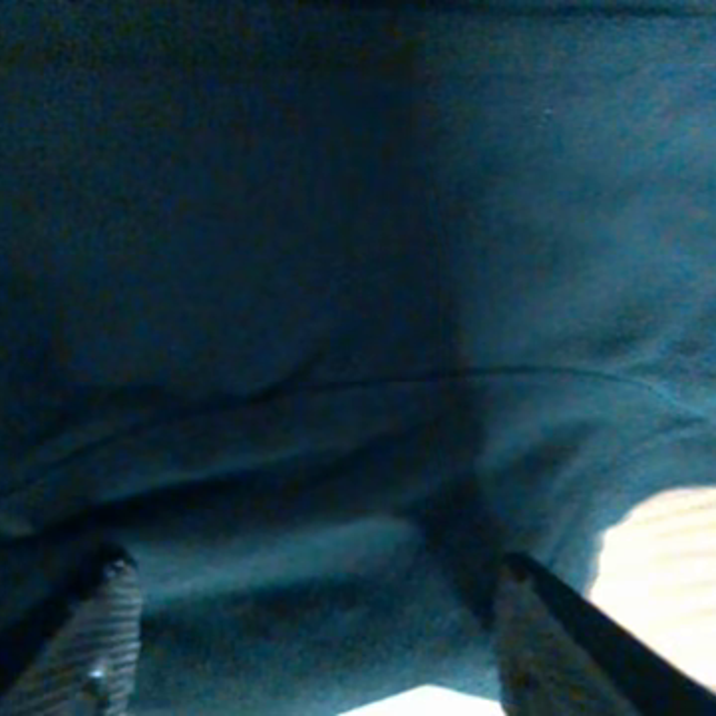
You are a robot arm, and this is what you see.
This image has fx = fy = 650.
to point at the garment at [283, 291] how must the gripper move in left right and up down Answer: Left by 0.2 centimeters, then up by 3.9 centimeters.
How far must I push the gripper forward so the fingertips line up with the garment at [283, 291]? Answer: Approximately 1.9 centimeters.
